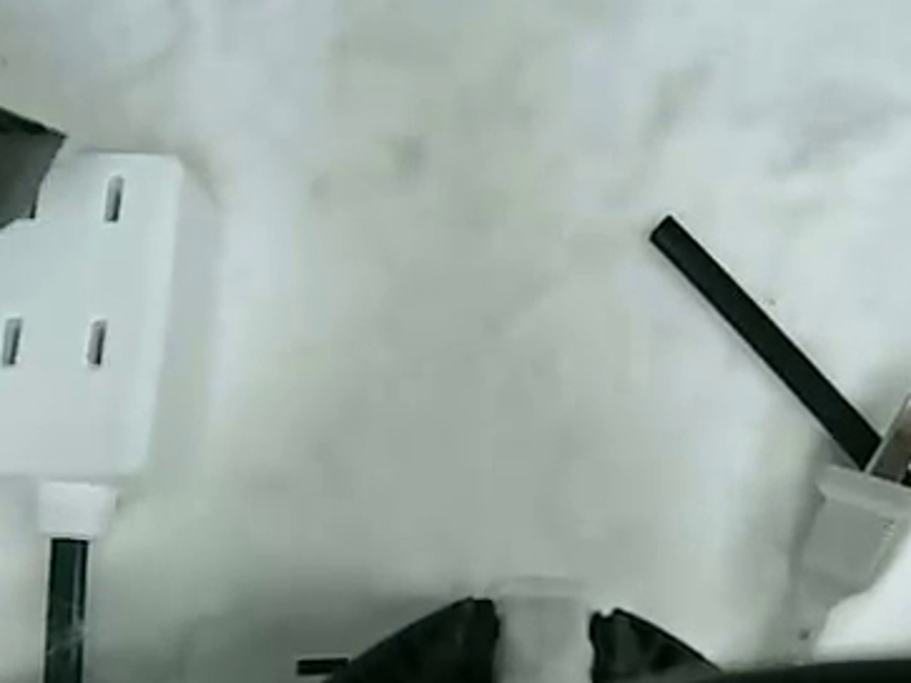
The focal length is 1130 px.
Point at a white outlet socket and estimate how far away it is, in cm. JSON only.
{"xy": [69, 315], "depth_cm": 16.1}
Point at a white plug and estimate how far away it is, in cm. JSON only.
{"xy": [535, 644], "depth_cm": 13.0}
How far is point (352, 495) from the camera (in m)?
0.168
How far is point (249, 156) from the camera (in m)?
0.181
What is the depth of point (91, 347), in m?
0.161
